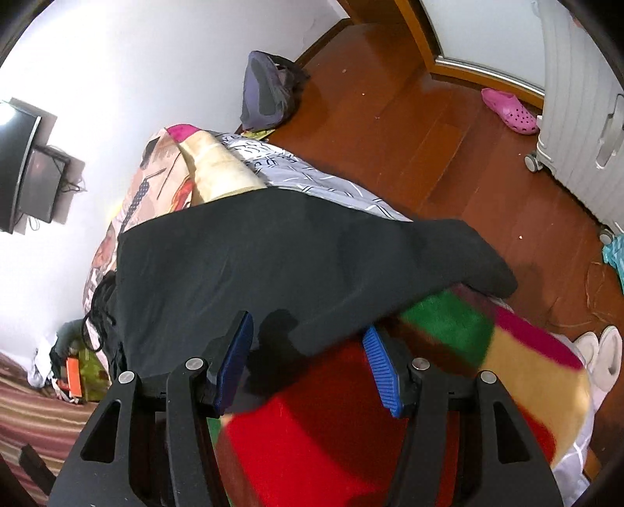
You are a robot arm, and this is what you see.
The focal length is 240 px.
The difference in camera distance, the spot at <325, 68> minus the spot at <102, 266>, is 52.1 cm.
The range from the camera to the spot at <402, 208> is 66.7 cm.
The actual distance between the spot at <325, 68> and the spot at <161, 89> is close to 96.3 cm.
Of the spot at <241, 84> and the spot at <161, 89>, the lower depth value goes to the spot at <161, 89>.
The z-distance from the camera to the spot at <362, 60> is 96.1 cm.
